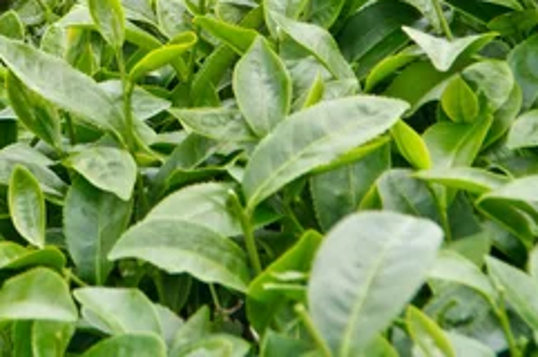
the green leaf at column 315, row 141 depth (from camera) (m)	1.32
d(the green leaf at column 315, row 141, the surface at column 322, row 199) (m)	0.04
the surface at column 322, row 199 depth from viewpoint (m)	1.34
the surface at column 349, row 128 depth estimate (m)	1.32
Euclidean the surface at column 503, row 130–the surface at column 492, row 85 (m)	0.02
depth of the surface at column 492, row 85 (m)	1.39
